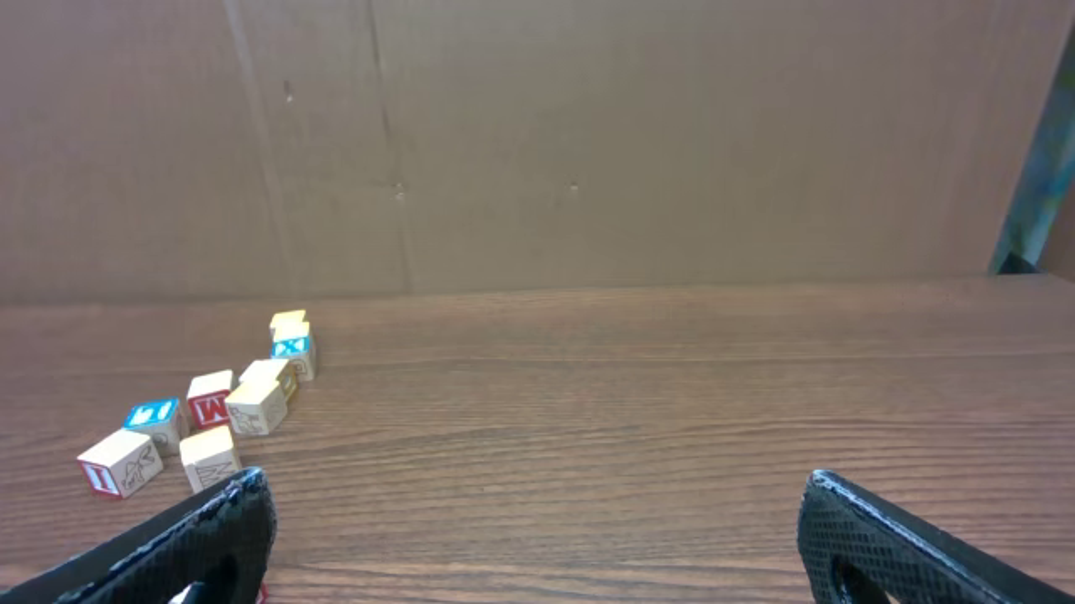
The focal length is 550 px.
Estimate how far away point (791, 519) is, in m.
0.317
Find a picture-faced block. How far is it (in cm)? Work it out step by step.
Pixel: (155, 418)
Opposite edges: (152, 435), (178, 400)
Apparent size = √((178 − 152)² + (435 − 400)²) = 44 px
Real size ≈ 2.9 cm
Distance = focal length × real size / apparent size = 550 × 2.9 / 44 = 36.2 cm
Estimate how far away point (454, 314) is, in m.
0.592
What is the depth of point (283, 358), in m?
0.460
